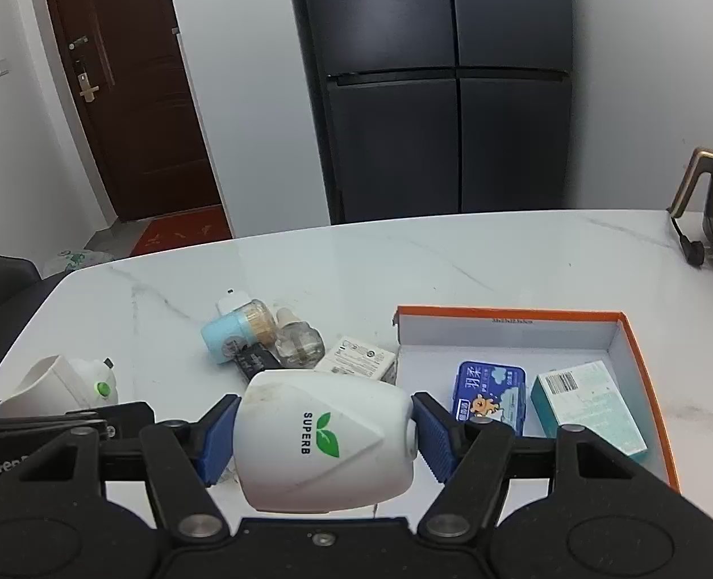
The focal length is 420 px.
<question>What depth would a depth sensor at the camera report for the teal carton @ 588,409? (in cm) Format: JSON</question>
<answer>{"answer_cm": 29.6}</answer>
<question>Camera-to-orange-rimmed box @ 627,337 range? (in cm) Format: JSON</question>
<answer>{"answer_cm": 33.7}</answer>
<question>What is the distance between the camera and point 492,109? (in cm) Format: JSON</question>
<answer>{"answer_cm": 121.2}</answer>
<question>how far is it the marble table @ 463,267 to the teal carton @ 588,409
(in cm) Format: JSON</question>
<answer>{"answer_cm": 25.6}</answer>
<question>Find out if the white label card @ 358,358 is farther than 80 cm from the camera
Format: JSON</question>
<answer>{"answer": false}</answer>
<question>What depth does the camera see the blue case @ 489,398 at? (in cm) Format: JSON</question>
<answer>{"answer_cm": 31.8}</answer>
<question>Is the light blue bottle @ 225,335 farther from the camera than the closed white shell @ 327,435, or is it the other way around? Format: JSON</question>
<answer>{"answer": "light blue bottle"}</answer>
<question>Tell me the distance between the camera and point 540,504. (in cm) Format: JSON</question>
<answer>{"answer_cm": 5.8}</answer>
